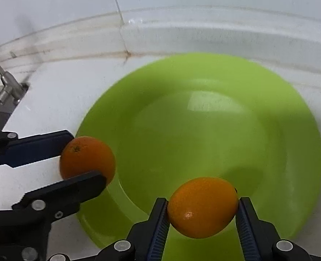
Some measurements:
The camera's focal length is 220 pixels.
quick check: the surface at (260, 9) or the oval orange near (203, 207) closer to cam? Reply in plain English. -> Comparing the surface at (260, 9) with the oval orange near (203, 207), the nearer to the camera is the oval orange near (203, 207).
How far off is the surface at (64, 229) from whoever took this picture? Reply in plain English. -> The range from the camera to the surface at (64, 229) is 7.0 inches.
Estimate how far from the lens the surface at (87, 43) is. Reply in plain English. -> The depth at the surface at (87, 43) is 12.5 inches.
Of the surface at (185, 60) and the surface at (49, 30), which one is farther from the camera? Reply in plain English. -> In this photo, of the surface at (49, 30) and the surface at (185, 60), the more distant one is the surface at (49, 30).
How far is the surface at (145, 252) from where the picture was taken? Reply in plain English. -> The distance between the lens and the surface at (145, 252) is 2.8 inches.
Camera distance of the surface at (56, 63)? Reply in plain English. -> From where the picture was taken, the surface at (56, 63) is about 14.4 inches away.
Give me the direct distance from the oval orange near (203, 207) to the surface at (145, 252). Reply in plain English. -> The 3D distance between the oval orange near (203, 207) and the surface at (145, 252) comes to 1.5 inches.
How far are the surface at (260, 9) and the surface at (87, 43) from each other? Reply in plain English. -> The actual distance between the surface at (260, 9) and the surface at (87, 43) is close to 9.8 inches.
